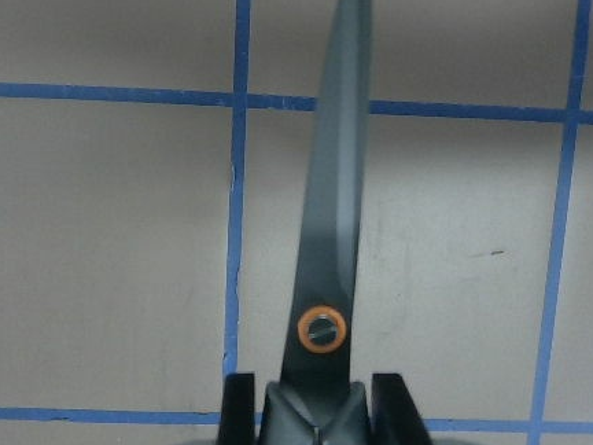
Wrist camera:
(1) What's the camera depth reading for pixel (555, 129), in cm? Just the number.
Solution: 46.4
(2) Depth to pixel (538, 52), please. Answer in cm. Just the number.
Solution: 45.1
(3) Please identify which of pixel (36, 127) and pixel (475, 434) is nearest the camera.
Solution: pixel (36, 127)
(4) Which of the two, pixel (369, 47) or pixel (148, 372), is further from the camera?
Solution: pixel (148, 372)
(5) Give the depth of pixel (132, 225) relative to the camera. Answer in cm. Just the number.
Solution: 45.6
